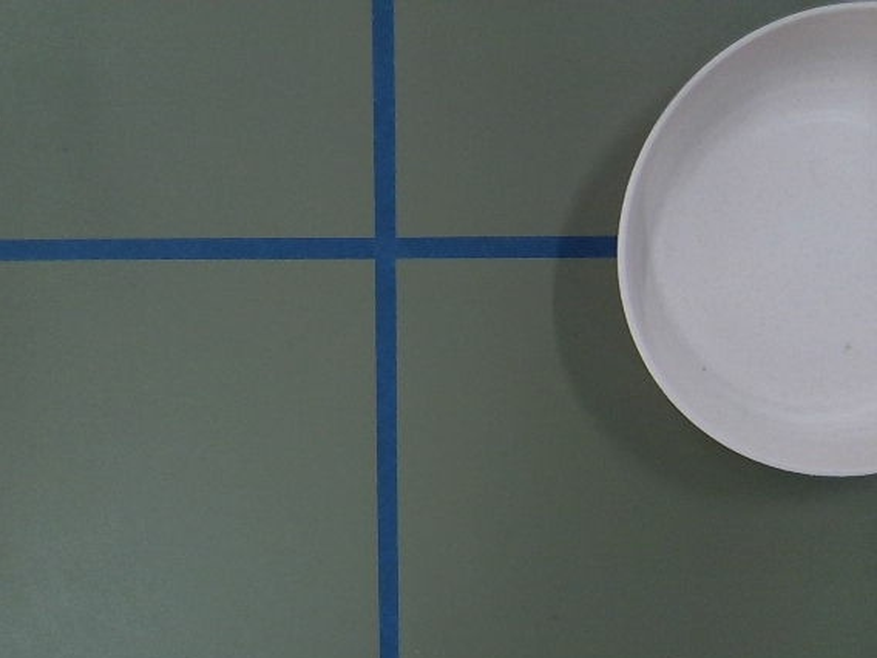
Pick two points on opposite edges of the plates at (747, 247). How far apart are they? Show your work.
Physical size ≈ 16.7 cm
Edges: (747, 34), (747, 457)
Size in pixels = 457 - 34 = 423 px
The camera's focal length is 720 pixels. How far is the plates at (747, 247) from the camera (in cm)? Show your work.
Depth = focal length · physical size / size in pixels = 720 · 16.7 / 423 = 28.4 cm
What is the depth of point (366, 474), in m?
0.340
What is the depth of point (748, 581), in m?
0.337
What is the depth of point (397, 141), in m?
0.315
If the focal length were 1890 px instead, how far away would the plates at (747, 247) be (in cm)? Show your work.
Depth = focal length · physical size / size in pixels = 1890 · 16.7 / 423 = 74.6 cm
